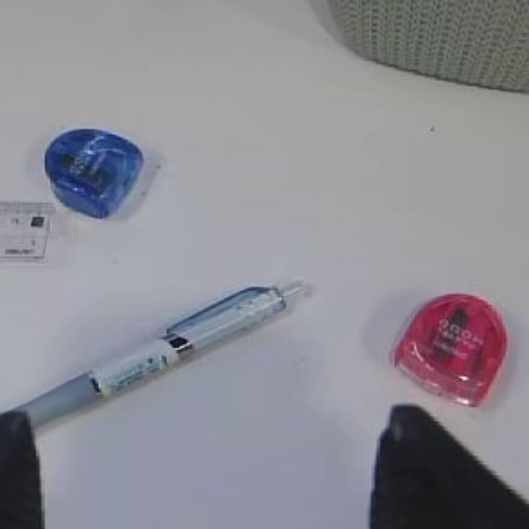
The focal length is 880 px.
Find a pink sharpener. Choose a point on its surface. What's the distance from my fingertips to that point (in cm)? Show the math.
Where the fingertips would meet: pixel (200, 434), depth ≈ 12.1 cm
Pink sharpener: pixel (456, 346), depth ≈ 33.8 cm
Forward = object depth - fingertip depth = 33.8 - 12.1 = 21.7 cm
Right of the fingertips ≈ 9.6 cm
Down from the fingertips ≈ 1.2 cm
Straight-line distance = sqrt(forward^2 + right^2 + down^2) = sqrt(21.7^2 + 9.6^2 + 1.2^2) = 23.8 cm
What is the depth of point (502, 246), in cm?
37.4
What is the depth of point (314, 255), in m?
0.379
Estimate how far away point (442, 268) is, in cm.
37.2
